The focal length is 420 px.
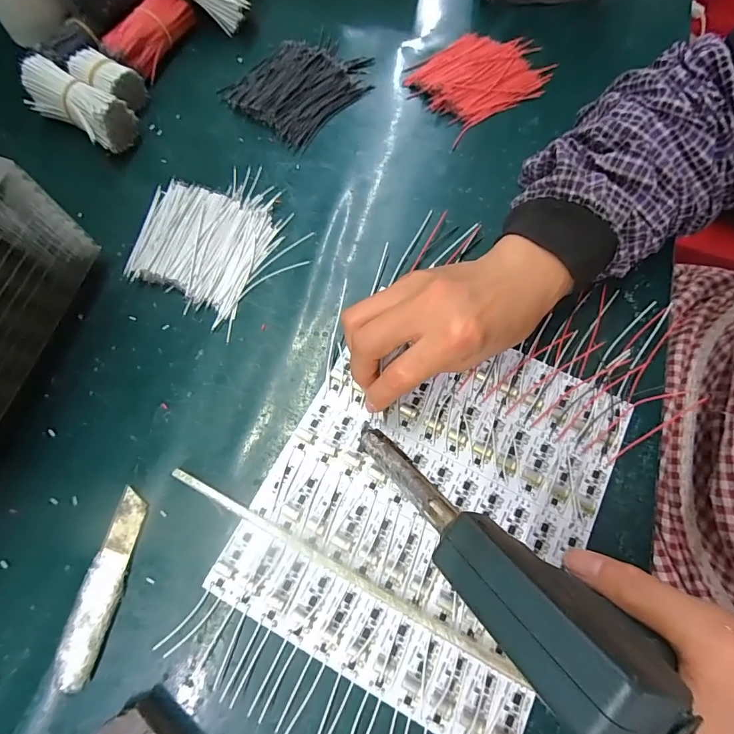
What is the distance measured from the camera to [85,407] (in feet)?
0.937

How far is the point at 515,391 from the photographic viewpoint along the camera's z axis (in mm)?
283

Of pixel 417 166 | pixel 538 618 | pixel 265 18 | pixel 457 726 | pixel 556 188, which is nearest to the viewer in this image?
pixel 538 618

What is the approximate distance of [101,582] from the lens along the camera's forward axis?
0.800 ft

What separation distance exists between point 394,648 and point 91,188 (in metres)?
0.408

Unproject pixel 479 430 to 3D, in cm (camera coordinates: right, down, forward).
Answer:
(7.6, 4.3, 27.9)

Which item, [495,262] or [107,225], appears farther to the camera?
[107,225]

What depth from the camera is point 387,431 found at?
0.280 metres

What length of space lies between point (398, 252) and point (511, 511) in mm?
205

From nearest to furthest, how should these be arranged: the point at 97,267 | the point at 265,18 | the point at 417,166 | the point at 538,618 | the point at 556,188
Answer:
the point at 538,618
the point at 556,188
the point at 97,267
the point at 417,166
the point at 265,18

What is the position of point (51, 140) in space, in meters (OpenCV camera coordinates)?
(-0.274, -0.197, 0.370)

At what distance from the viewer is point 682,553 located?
1.029 feet

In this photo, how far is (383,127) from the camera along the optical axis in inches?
14.63

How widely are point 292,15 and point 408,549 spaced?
0.536 metres

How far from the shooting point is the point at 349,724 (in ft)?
0.735

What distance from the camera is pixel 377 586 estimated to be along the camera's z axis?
0.246 metres

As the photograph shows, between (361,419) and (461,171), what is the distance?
0.228m

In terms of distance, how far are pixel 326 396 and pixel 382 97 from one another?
0.286 metres

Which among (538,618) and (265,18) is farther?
(265,18)

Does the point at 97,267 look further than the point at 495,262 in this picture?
Yes

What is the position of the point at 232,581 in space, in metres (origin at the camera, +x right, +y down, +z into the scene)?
(-0.080, 0.128, 0.249)

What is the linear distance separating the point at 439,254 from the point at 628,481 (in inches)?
8.10

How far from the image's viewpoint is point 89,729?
226 mm
